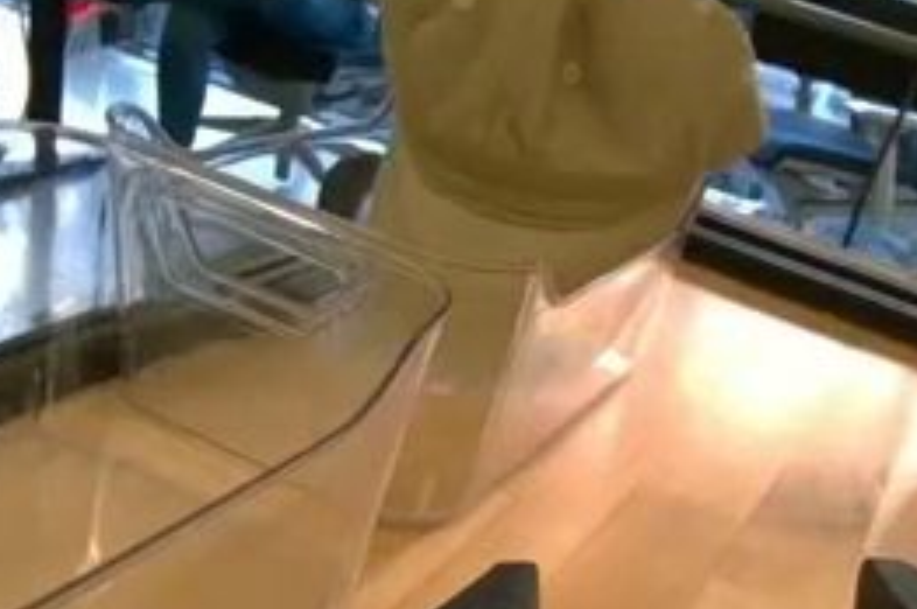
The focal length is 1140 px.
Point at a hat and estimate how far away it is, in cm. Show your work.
Pixel: (572, 61)
Opposite edges: (385, 48), (748, 151)
Size in the image = √((748 - 385)² + (151 - 48)²) = 377 px
Physical size ≈ 16.7 cm
Distance from the camera = focal length · physical size / size in the image = 1140 · 16.7 / 377 = 50.5 cm
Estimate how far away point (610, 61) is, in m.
0.476
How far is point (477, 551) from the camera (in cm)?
40.5
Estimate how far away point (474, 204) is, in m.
0.495
